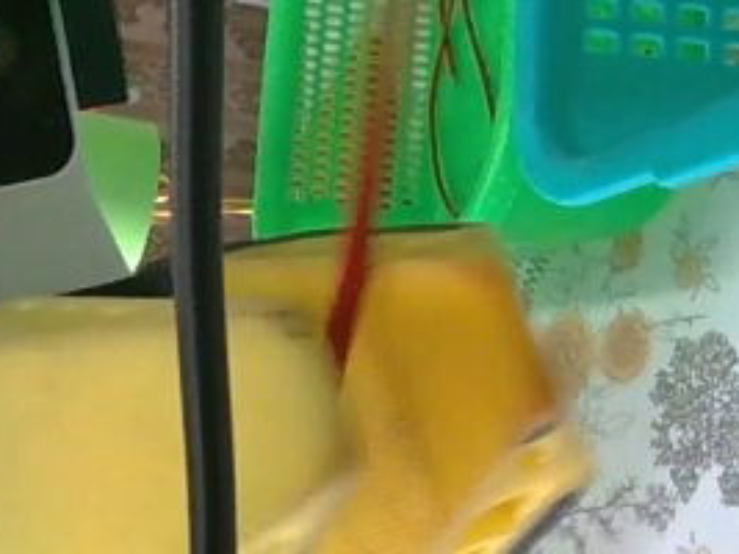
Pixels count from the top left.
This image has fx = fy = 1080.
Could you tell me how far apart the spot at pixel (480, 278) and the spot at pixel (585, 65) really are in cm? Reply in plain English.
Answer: Around 23.5 centimetres, point to point.
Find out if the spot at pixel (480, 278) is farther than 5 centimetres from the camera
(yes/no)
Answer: yes
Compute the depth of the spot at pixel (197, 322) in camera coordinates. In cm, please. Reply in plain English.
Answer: Estimated at 6.8 centimetres.
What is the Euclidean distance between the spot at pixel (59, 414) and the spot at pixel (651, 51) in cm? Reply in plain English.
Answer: My estimate is 28.1 centimetres.
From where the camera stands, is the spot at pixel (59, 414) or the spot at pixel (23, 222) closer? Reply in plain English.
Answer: Should be the spot at pixel (59, 414).
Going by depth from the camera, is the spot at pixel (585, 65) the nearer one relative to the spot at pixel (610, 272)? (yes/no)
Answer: yes
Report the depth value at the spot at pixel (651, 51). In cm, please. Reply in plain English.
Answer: Roughly 33.5 centimetres.
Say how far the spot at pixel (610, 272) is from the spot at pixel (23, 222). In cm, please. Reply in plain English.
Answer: I get 33.4 centimetres.
